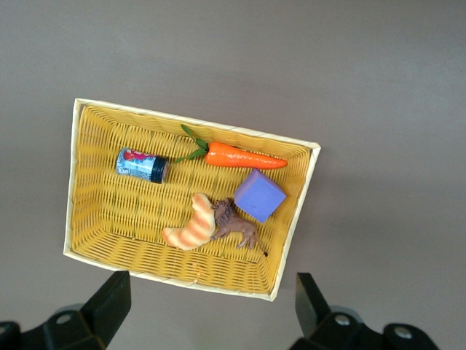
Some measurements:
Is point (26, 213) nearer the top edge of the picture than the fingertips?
Yes.
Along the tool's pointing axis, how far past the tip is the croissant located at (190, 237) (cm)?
Close to 34.3 cm.
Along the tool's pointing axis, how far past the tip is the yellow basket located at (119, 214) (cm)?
Close to 37.8 cm.
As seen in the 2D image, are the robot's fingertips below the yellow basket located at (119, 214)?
Yes.
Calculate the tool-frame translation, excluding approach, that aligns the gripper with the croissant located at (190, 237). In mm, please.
In the gripper's frame, pointing the fingers straight at the croissant located at (190, 237) calls for a shift of 67 mm to the left and 92 mm down.
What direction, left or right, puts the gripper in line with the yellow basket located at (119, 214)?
Left, as far as I can tell.
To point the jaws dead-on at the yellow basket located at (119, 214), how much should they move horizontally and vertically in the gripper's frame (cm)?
Move 20.9 cm to the left and 5.9 cm down.
